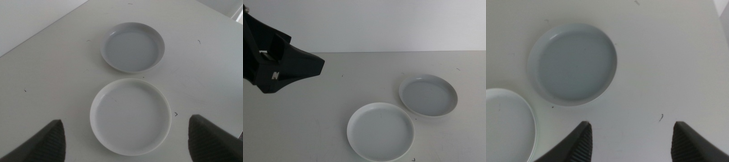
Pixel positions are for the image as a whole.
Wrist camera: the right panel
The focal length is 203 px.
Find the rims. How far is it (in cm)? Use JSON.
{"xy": [572, 64], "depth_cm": 43.1}
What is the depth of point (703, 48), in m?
0.414
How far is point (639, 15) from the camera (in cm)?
45.0
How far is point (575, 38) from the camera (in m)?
0.447
